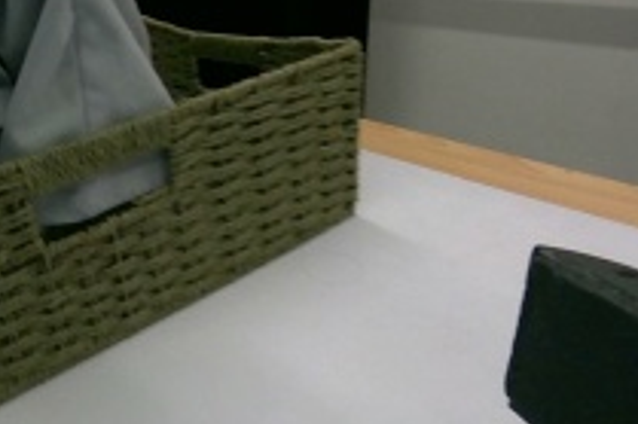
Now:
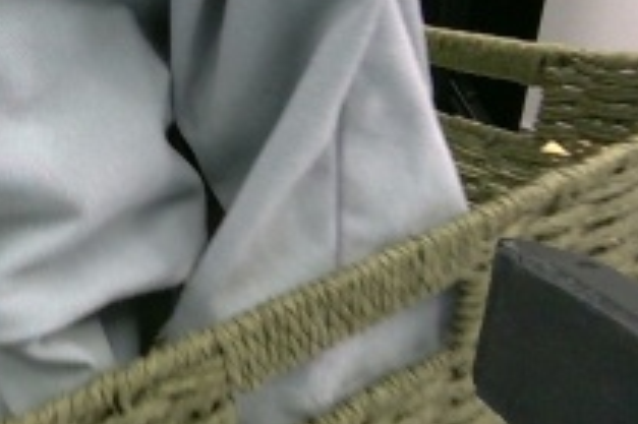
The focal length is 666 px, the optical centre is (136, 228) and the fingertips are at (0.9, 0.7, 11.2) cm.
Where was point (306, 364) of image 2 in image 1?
[72, 185]
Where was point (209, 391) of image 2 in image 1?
[16, 193]
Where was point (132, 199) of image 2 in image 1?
out of view
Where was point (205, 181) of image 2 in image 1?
[9, 75]
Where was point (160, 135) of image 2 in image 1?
out of view
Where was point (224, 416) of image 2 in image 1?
[26, 211]
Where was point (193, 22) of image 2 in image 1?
out of view
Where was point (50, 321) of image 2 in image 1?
out of view
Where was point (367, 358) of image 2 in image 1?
[111, 188]
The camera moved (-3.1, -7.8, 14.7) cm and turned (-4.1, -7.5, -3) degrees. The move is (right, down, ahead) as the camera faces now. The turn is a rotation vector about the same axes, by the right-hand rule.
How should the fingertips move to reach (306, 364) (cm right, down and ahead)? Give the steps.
Same point in image 1: (72, 185)
Lens distortion: small
With the camera's turn undone = (72, 185) rotated by (4.1, 7.5, 3) degrees = (163, 136)
Shift in y = 136 − 364 = -228 px
Pixels from centre = 136 − 228 = -92 px
Depth = (focal length × move down − pixels from centre × move ahead) / shift = (666 × (-7.8) − (-92) × 14.7) / (-228) = (-5194.8 − (-1352.4)) / (-228) = -3842.4 / (-228) = 16.9 cm
Right of the camera = (x − centre x) × depth / focal length = (306 − 136) × 16.9 / 666 = 4.3 cm
Down from the camera = (y − centre y) × depth / focal length = (364 − 228) × 16.9 / 666 = 3.5 cm
Offset = (right, down, depth) − fingertips = (4.3, 3.5, 16.9) − (0.9, 0.7, 11.2) = (3.4, 2.8, 5.7) cm
Between the fingers? no
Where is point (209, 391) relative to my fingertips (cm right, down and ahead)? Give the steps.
Same point in image 1: (16, 193)
Lens distortion: small
With the camera's turn undone = (16, 193) rotated by (4.1, 7.5, 3) degrees = (107, 142)
Shift in y = 142 − 391 = -249 px
Pixels from centre = 142 − 228 = -86 px
Depth = (focal length × move down − pixels from centre × move ahead) / shift = (666 × (-7.8) − (-86) × 14.7) / (-249) = (-5194.8 − (-1264.2)) / (-249) = -3930.6 / (-249) = 15.8 cm
Right of the camera = (x − centre x) × depth / focal length = (209 − 136) × 15.8 / 666 = 1.7 cm
Down from the camera = (y − centre y) × depth / focal length = (391 − 228) × 15.8 / 666 = 3.9 cm
Offset = (right, down, depth) − fingertips = (1.7, 3.9, 15.8) − (0.9, 0.7, 11.2) = (0.8, 3.2, 4.6) cm
Between the fingers? no
